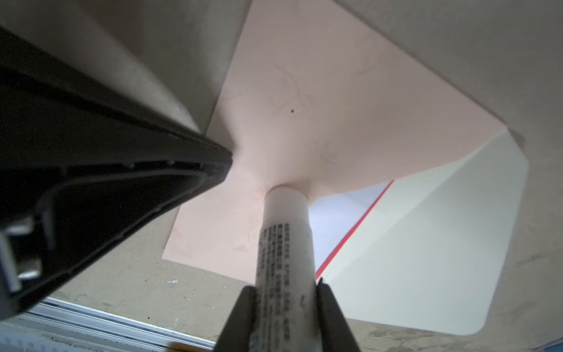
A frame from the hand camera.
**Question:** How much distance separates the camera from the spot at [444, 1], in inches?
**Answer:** In this image, the depth of the spot at [444, 1] is roughly 2.9 inches.

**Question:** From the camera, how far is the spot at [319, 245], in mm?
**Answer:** Seen from the camera, the spot at [319, 245] lies at a depth of 147 millimetres.

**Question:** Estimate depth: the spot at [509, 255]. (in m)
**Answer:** The z-distance from the camera to the spot at [509, 255] is 0.147 metres.

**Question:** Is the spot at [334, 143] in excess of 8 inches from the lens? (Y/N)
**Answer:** N

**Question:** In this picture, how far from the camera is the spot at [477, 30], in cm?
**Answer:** The z-distance from the camera to the spot at [477, 30] is 7.8 centimetres.

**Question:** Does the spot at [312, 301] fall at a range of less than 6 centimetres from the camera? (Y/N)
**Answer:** N

